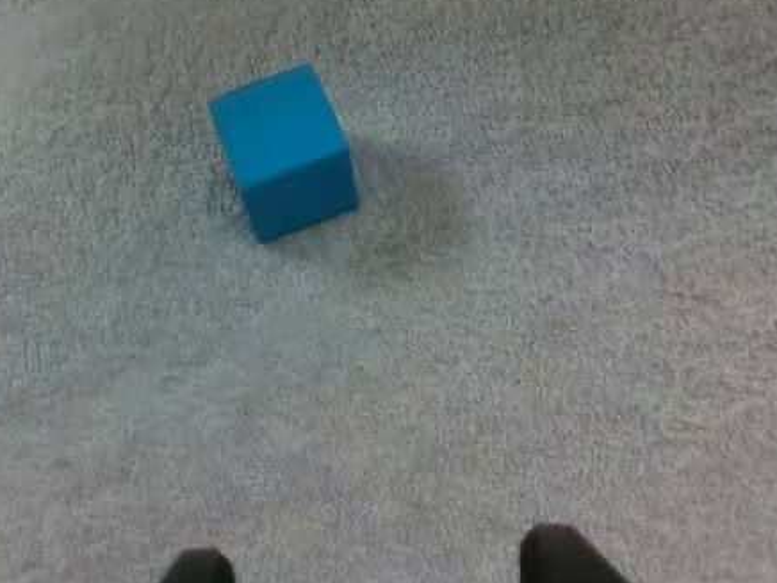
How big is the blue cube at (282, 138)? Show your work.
Actual span ≈ 5.0 cm
Edge pixels: (261, 81), (313, 222)
Span in the image = sqrt((313 - 261)^2 + (222 - 81)^2) = 150 px
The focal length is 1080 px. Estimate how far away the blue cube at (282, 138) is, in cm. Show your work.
Distance = focal length * actual span / span in the image = 1080 * 5.0 / 150 = 36.0 cm
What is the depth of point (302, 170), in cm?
34.6
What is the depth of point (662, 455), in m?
0.32
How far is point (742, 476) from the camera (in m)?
0.32
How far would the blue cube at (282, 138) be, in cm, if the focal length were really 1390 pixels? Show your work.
Distance = focal length * actual span / span in the image = 1390 * 5.0 / 150 = 46.3 cm
